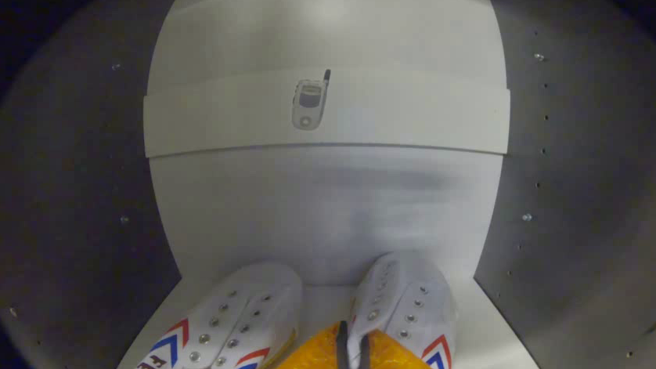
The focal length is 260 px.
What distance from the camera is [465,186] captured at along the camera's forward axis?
20.1 centimetres

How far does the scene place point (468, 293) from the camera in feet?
0.650

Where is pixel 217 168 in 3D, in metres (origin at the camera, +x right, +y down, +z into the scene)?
(-0.095, -0.018, 0.206)

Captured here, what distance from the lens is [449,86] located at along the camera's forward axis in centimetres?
17.9

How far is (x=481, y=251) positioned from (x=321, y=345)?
0.658ft

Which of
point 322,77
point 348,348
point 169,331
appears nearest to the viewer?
point 348,348

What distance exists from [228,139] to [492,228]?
0.254 m

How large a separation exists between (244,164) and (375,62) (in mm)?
140

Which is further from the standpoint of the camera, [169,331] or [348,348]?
[169,331]

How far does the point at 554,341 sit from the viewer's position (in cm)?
8.7

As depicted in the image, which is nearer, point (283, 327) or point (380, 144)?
point (283, 327)

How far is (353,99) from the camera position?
0.615 ft

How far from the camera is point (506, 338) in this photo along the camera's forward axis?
5.14 inches

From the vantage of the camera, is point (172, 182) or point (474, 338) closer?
point (474, 338)

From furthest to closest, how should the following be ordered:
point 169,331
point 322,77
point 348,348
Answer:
1. point 322,77
2. point 169,331
3. point 348,348

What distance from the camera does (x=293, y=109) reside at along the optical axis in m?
0.191

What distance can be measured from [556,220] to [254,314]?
0.741ft

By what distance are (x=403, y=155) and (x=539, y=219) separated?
12.2 centimetres

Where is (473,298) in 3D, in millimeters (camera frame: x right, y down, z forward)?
(136, 118, 188)

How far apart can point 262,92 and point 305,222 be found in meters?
0.129

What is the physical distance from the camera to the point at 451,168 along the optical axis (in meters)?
0.197

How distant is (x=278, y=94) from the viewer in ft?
0.618

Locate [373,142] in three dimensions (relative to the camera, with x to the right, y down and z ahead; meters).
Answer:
(0.034, -0.038, 0.196)
